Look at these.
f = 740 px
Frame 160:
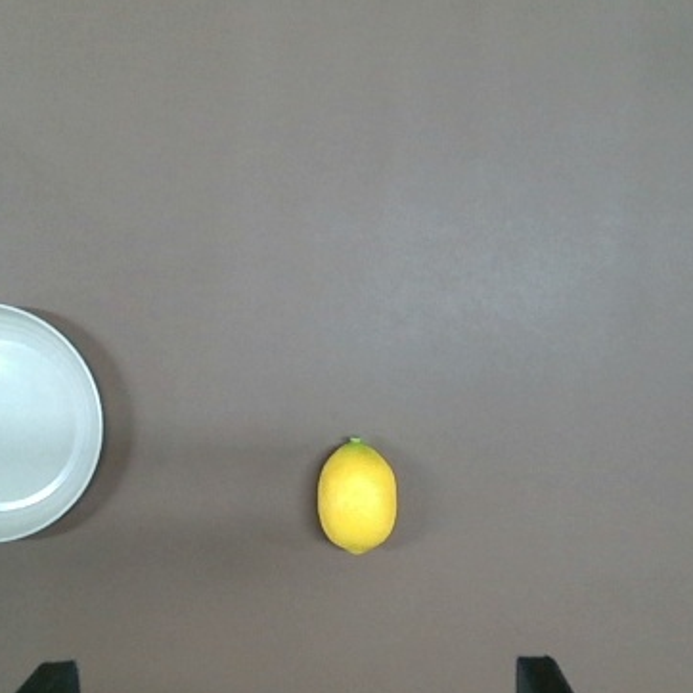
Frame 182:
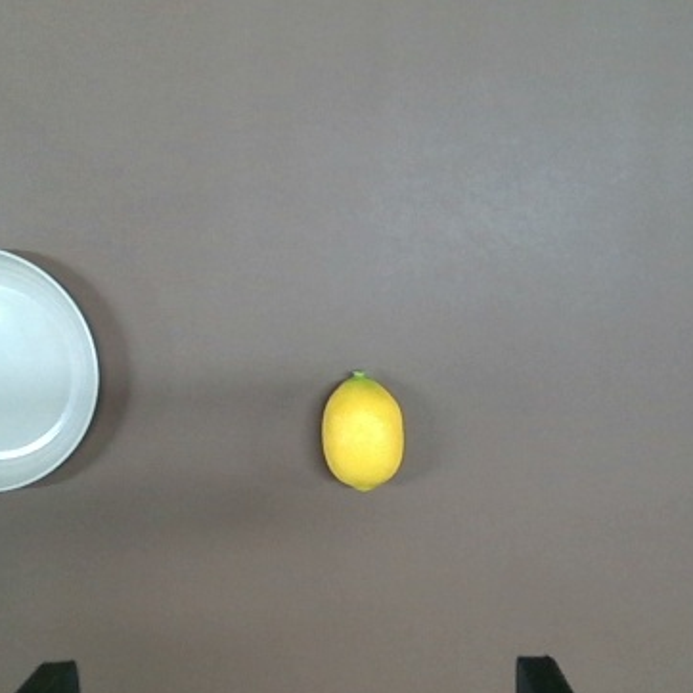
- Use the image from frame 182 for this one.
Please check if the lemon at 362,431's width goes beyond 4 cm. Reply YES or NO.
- YES
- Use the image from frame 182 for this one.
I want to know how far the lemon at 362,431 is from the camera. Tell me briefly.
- 54.7 cm, roughly.
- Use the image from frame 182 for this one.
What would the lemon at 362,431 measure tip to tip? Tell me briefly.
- Roughly 9.1 cm.
